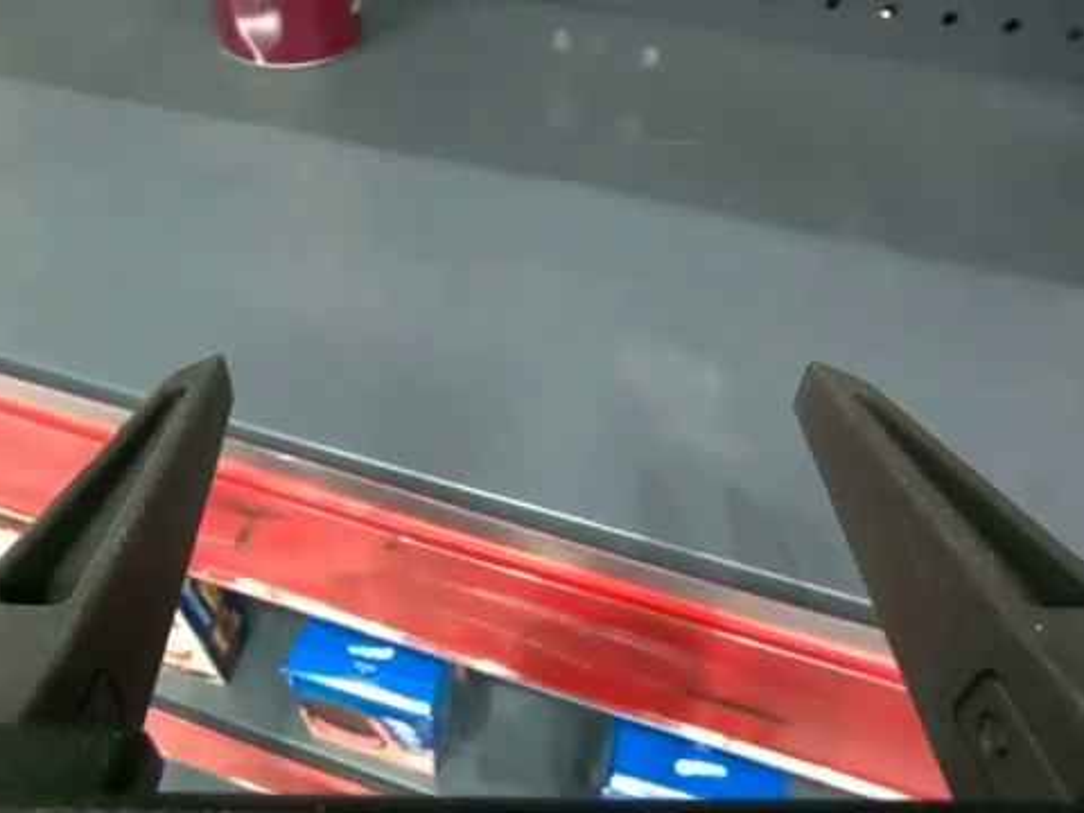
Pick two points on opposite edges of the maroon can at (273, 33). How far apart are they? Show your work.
Real size ≈ 6.8 cm
Edges: (220, 33), (360, 33)
Apparent size = 360 - 220 = 140 px
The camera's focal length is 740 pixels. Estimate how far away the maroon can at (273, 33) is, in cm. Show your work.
Depth = focal length * real size / apparent size = 740 * 6.8 / 140 = 35.9 cm
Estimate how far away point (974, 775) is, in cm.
8.2
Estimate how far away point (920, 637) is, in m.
0.092
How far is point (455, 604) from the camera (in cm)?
20.6
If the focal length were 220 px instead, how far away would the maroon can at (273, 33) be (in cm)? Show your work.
Depth = focal length * real size / apparent size = 220 * 6.8 / 140 = 10.7 cm
